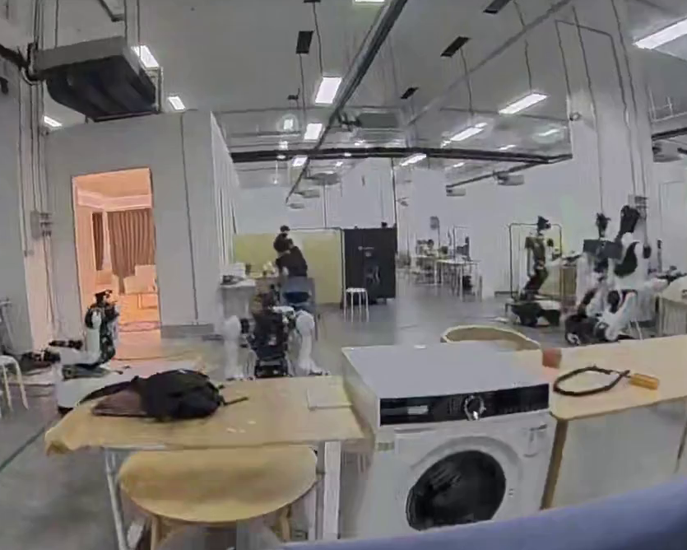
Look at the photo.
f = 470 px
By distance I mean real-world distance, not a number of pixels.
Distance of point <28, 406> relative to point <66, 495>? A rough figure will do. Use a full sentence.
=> A string stretched from point <66, 495> to point <28, 406> would measure 1.7 m.
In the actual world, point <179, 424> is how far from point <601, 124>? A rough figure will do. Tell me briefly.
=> The Euclidean distance from point <179, 424> to point <601, 124> measures 6.8 m.
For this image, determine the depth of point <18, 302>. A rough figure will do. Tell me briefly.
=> The picture puts point <18, 302> at a depth of 4.7 m.
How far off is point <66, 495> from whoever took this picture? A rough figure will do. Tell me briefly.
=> The camera is separated from point <66, 495> by 2.0 m.
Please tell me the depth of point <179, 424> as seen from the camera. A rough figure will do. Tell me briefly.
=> Point <179, 424> lies at roughly 1.3 m from the camera.
